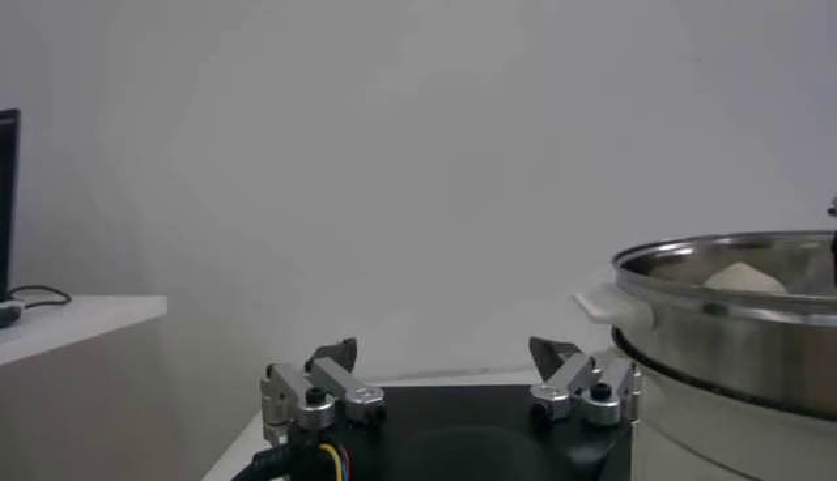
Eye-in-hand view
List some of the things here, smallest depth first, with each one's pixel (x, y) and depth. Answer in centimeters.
- white steamer pot: [684, 431], 30.9 cm
- black monitor: [5, 157], 52.5 cm

